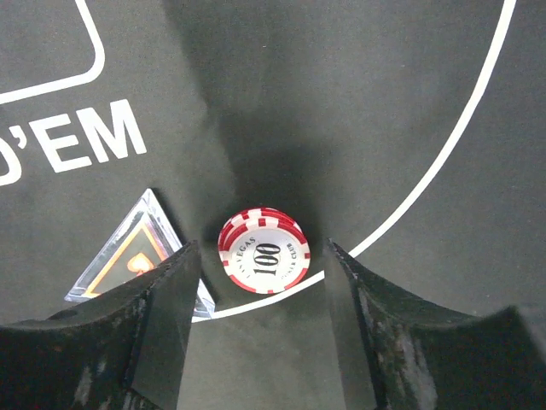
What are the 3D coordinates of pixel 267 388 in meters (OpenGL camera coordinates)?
(-0.005, -0.114, -0.208)

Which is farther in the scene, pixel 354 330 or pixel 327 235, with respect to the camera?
pixel 327 235

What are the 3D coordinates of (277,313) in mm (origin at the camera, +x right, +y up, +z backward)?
(1, -58, -182)

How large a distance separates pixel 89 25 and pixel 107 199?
6.9 centimetres

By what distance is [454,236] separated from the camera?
163 mm

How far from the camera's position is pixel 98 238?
157 mm

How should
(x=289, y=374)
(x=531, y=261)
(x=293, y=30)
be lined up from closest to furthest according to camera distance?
(x=293, y=30), (x=531, y=261), (x=289, y=374)

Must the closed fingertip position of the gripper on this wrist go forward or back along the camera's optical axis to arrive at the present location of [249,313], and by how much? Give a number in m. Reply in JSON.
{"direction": "forward", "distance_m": 0.031}

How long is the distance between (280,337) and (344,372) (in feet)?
0.264

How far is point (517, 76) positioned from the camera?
13.1 centimetres

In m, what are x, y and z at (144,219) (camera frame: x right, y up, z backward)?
(-0.058, -0.005, -0.148)

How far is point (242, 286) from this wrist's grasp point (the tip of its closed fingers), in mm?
23

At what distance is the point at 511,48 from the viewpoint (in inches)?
4.98

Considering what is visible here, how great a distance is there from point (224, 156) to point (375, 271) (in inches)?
3.75

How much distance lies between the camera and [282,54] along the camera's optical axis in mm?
125

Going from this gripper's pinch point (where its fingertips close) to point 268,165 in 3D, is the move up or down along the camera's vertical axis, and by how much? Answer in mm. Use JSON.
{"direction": "up", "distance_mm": 37}

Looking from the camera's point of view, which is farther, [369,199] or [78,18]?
[369,199]

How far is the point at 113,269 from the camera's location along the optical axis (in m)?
0.156

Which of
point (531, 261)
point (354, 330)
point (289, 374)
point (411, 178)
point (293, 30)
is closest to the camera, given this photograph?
point (354, 330)

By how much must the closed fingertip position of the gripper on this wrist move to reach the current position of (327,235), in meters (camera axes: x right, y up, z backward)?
(0.031, 0.006, -0.011)

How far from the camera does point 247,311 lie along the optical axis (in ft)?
0.591

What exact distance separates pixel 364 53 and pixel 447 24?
31 mm

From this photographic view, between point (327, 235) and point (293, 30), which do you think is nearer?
point (293, 30)

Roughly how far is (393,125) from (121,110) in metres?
0.110

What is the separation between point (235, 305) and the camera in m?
0.178

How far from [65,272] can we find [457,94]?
19.7 cm

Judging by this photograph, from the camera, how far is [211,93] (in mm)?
130
